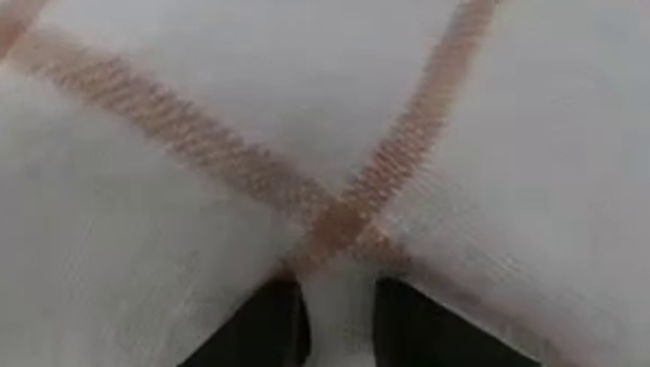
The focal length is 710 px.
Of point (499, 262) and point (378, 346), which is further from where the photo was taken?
point (499, 262)

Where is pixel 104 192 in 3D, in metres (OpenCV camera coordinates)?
(-0.034, 0.001, 0.107)

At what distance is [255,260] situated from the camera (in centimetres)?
11.4

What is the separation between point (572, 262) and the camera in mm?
129

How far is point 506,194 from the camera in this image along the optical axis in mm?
126

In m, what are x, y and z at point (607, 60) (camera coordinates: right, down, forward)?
(0.050, -0.022, 0.131)

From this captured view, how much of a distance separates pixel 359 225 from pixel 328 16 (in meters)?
0.034

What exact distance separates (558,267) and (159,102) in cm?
7.5

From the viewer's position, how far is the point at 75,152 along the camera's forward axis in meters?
0.106

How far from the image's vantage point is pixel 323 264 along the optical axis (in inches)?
4.61

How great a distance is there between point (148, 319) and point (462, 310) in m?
0.053

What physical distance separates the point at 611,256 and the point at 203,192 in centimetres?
7.5

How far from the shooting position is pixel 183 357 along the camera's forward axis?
110mm

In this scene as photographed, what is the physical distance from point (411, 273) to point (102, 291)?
0.051 m

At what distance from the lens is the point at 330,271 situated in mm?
117

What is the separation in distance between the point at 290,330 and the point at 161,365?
33 mm

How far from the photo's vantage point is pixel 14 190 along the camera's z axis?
0.338ft

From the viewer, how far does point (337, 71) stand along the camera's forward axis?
117mm

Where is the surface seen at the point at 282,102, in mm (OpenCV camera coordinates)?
(-7, -13, 114)
